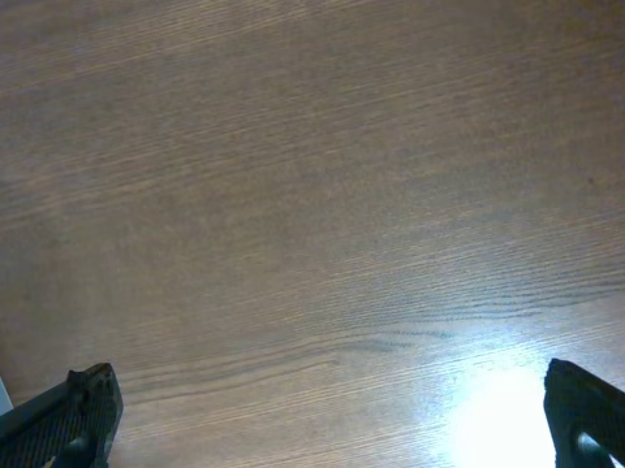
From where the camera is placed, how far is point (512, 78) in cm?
32.7

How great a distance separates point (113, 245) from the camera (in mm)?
343

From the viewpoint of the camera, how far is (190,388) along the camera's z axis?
13.75 inches

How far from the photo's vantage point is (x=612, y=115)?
12.87 inches

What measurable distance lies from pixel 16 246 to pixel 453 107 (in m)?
0.369

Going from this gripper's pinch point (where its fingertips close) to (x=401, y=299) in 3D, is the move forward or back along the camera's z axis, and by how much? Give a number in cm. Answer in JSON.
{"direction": "forward", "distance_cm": 24.6}

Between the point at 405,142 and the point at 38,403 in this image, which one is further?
the point at 405,142

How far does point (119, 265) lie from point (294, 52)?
22.1cm

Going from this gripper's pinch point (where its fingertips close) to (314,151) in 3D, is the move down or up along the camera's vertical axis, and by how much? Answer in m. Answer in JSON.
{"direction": "up", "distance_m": 0.100}

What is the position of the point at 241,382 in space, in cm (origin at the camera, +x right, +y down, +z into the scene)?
(-5.8, 12.2, 34.8)

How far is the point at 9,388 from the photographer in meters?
0.353

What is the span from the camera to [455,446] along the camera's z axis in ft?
1.140

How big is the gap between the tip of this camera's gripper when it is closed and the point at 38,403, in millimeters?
54

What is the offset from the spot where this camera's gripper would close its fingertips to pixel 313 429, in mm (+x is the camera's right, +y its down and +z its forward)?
(-1, 128, 255)

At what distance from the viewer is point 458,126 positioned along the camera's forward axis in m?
0.330

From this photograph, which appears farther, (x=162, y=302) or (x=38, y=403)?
(x=162, y=302)

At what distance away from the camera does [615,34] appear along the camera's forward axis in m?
0.323

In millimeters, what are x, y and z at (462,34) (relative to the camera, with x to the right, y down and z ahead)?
(118, -157, 326)

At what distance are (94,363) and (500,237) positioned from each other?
34.7 cm

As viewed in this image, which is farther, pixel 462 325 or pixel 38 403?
pixel 462 325

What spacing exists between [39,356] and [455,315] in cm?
34.2

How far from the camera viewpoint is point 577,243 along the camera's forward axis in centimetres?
33.4

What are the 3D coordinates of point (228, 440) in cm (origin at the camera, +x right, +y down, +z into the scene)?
(-6.9, 17.2, 35.2)

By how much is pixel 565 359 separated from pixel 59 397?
373 millimetres

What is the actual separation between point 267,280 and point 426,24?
0.780 feet
